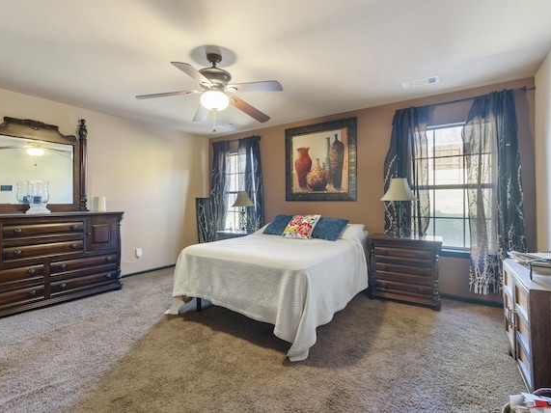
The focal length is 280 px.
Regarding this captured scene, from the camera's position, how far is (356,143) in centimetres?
390

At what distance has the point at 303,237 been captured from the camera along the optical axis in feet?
11.5

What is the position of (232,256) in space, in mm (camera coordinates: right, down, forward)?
(-395, 449, 2498)

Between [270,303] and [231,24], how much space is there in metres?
2.09

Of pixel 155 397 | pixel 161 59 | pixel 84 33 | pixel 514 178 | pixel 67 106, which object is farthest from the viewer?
pixel 67 106

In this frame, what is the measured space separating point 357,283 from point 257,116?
209 cm

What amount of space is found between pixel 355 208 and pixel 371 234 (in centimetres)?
53

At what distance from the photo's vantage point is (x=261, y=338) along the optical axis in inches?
92.5

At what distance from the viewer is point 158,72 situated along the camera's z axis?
2.67 metres

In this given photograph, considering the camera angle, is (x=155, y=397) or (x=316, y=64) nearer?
(x=155, y=397)

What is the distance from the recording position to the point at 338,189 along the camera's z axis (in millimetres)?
4069

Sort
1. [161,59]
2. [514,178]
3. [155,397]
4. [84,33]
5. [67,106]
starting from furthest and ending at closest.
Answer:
[67,106]
[514,178]
[161,59]
[84,33]
[155,397]

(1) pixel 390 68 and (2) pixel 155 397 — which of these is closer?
(2) pixel 155 397

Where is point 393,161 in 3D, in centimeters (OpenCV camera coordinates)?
(149, -57, 356)

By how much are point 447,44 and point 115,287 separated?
442 centimetres

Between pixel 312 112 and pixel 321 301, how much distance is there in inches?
109

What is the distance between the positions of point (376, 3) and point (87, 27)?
2003 mm

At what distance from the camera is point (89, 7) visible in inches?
68.8

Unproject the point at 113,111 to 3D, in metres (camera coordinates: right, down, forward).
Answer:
(-2.28, -1.34, 3.84)

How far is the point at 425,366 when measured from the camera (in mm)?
1954

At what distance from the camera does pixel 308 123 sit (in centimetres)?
431

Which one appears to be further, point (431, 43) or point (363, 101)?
point (363, 101)

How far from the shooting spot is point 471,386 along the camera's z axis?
1.75 meters
